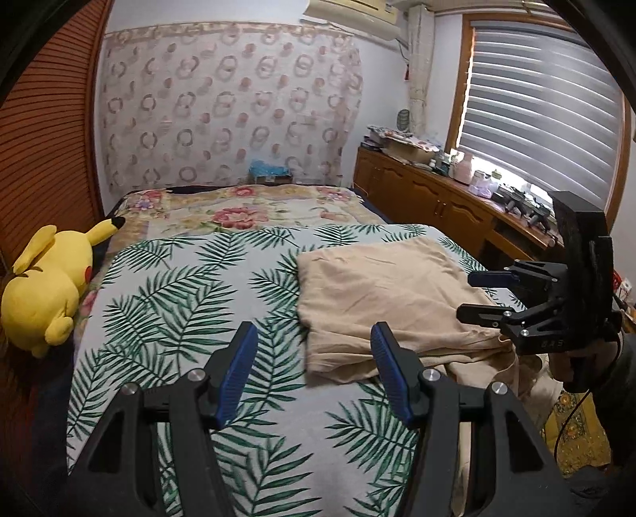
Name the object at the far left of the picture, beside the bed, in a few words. A yellow Pikachu plush toy
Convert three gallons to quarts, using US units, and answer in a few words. 12 quarts
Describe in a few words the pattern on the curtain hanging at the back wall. Rings and small tufts
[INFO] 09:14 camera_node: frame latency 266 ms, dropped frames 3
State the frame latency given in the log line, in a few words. 266 ms
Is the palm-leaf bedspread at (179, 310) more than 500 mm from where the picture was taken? No
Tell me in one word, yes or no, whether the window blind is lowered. Yes
